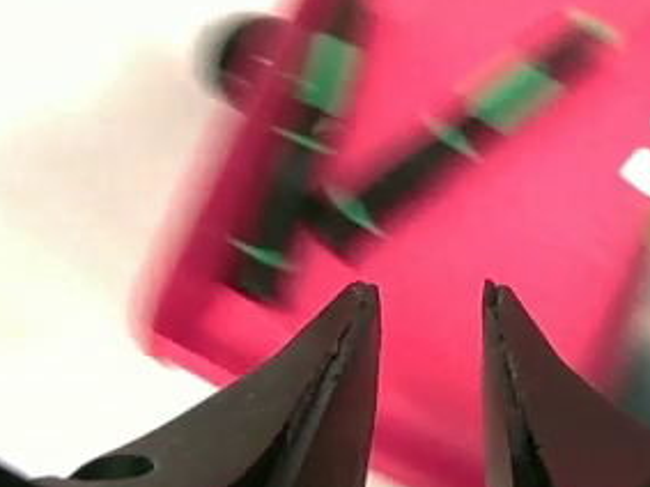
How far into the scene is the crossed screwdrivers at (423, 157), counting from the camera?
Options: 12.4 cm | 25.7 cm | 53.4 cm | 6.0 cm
25.7 cm
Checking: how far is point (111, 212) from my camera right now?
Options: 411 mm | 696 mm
411 mm
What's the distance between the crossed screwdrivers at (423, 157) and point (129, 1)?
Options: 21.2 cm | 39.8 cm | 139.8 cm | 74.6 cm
21.2 cm
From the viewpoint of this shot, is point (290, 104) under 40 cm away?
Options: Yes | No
Yes
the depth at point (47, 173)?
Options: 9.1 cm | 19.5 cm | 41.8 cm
41.8 cm
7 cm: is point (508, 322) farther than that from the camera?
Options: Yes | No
Yes
